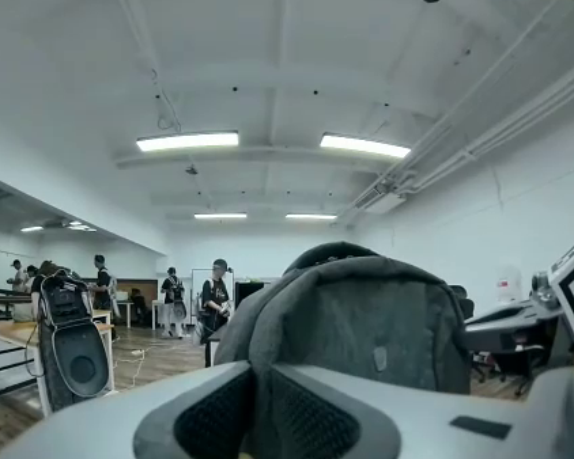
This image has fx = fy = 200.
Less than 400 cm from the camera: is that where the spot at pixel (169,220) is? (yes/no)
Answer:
no
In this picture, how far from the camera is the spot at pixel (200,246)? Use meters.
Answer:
approx. 5.454 m
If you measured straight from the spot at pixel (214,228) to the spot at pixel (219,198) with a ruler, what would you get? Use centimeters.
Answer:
approx. 104.2 cm
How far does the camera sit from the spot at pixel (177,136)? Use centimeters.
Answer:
approx. 211.4 cm
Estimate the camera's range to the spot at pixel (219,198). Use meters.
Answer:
approx. 5.056 m
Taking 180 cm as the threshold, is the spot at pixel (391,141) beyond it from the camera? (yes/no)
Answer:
yes
